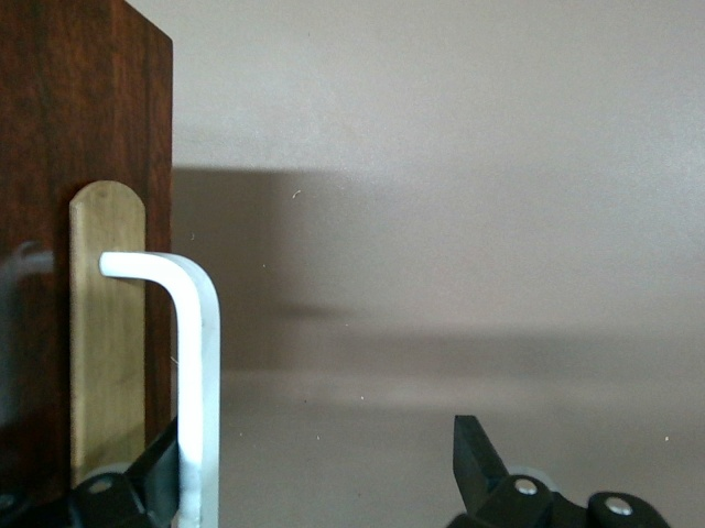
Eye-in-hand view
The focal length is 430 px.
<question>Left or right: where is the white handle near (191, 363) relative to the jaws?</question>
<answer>left</answer>
